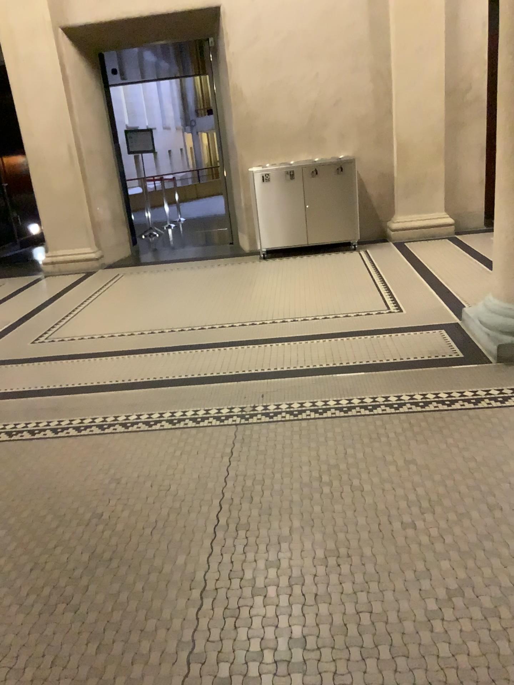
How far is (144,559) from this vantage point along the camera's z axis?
1979 mm

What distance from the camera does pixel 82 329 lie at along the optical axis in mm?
4625

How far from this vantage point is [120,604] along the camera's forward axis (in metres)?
1.80

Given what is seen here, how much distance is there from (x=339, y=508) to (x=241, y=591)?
0.52 m

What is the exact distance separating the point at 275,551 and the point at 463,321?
2369 mm

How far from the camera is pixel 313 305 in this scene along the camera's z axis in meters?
4.68

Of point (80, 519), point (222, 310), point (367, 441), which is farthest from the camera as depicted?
point (222, 310)

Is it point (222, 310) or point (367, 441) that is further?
point (222, 310)

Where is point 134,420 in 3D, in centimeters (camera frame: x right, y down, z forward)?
(-65, 45, 304)

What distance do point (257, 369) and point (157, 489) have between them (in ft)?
4.20

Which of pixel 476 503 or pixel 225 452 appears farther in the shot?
pixel 225 452

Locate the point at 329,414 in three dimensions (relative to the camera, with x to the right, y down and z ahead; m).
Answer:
(0.37, 0.40, 2.86)

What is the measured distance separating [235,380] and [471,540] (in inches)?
69.6

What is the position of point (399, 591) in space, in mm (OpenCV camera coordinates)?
(433, 776, 1729)

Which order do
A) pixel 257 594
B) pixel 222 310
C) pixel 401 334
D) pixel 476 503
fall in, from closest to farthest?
pixel 257 594
pixel 476 503
pixel 401 334
pixel 222 310

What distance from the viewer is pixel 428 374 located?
3.18m

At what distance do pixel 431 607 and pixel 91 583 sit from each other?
42.7 inches

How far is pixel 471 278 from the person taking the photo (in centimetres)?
472

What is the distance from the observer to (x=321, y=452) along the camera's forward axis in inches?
99.6

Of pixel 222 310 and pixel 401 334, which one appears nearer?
pixel 401 334

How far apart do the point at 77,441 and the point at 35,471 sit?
283 mm

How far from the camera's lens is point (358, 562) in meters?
1.86

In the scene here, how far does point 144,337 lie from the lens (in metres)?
4.28
